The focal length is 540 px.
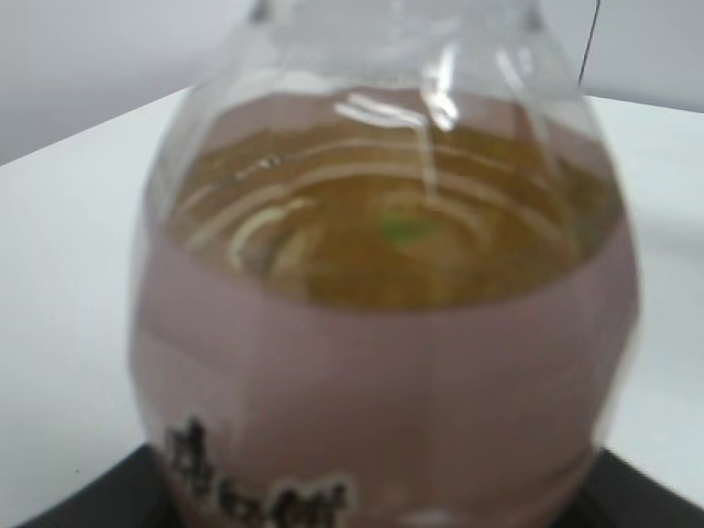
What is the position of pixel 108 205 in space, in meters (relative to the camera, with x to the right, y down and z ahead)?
(-0.137, -0.023, 0.307)

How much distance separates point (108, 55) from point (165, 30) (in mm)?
56

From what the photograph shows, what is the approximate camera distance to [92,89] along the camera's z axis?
0.475m

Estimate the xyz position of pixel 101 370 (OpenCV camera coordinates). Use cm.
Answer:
(-9.7, 4.8, 21.1)

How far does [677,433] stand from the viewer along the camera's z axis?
19.9 centimetres

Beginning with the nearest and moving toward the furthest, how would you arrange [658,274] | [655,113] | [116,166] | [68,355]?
[68,355]
[658,274]
[116,166]
[655,113]

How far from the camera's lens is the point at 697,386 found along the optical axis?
0.710 ft

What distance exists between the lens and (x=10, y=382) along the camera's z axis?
8.04 inches

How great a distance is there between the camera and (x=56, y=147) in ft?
1.180

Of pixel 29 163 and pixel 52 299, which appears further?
pixel 29 163

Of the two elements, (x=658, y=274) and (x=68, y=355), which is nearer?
(x=68, y=355)

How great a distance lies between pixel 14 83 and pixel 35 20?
0.171 ft

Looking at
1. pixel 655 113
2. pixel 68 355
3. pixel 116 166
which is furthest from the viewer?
pixel 655 113

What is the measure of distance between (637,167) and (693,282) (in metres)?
0.119

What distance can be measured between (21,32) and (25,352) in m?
0.310

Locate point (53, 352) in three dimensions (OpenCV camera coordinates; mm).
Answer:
(-119, 42, 218)

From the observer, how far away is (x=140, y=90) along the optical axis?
50.5 centimetres

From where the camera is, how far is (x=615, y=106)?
17.66 inches

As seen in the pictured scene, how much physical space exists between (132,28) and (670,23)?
0.443 meters

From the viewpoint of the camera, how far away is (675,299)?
0.847 ft

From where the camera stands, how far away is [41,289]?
24.7 centimetres

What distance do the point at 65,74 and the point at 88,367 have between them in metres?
0.336

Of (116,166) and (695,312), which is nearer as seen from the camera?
(695,312)
